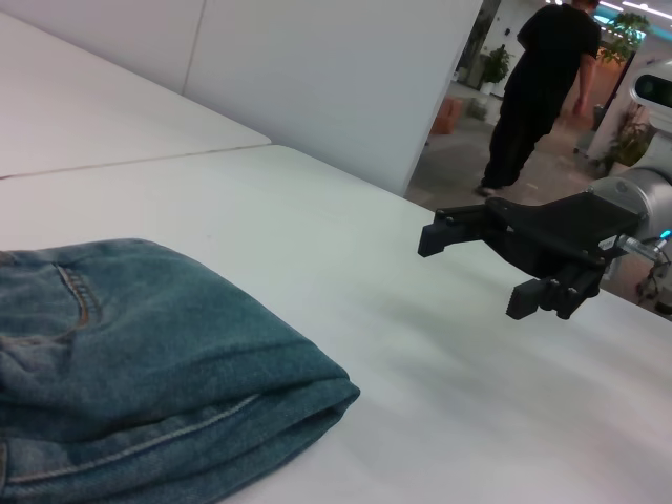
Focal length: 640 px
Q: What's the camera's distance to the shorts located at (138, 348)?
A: roughly 313 mm
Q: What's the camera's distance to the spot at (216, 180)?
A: roughly 691 mm
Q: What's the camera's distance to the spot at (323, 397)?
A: roughly 340 mm
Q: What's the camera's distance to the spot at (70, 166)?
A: roughly 589 mm
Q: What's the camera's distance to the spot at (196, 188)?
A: roughly 646 mm
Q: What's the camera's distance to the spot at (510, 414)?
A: roughly 442 mm
